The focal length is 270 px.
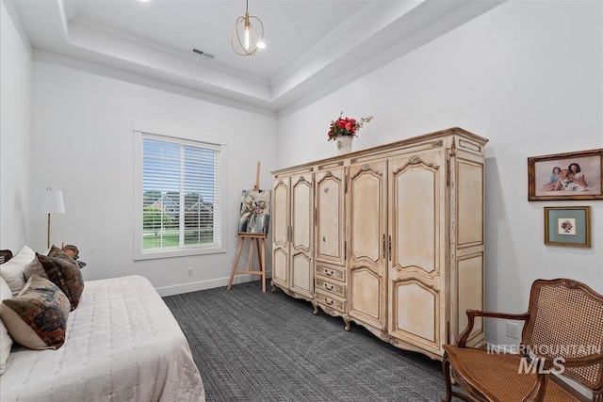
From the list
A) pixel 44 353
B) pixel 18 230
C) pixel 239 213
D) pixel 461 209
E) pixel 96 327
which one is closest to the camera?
pixel 44 353

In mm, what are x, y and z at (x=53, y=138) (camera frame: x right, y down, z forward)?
(-3088, -773, 3420)

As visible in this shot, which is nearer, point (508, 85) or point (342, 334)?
point (508, 85)

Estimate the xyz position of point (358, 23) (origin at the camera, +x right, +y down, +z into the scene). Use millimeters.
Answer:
(673, -2102, 3246)

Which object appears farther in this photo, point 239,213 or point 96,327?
point 239,213

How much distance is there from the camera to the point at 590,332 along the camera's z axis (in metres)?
1.56

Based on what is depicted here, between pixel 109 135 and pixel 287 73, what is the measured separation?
9.09 feet

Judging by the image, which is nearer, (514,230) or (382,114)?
(514,230)

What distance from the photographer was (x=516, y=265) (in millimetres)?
2330

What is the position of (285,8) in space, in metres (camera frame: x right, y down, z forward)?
(-0.18, -2.19, 3.14)

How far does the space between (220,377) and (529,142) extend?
10.3 ft

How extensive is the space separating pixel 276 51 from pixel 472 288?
378 cm

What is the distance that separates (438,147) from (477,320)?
1.52 meters

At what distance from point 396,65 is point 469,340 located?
2960mm

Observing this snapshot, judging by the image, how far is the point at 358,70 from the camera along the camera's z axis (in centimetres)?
375

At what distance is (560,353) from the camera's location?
1.64 m

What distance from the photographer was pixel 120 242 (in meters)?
3.83

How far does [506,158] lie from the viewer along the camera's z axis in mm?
2395

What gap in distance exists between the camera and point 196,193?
460 centimetres

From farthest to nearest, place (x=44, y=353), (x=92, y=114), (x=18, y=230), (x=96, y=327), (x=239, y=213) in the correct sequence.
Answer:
(x=239, y=213)
(x=92, y=114)
(x=18, y=230)
(x=96, y=327)
(x=44, y=353)

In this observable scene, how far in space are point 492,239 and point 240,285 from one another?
3.74m

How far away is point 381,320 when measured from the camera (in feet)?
8.69

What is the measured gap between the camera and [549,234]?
2.15 metres
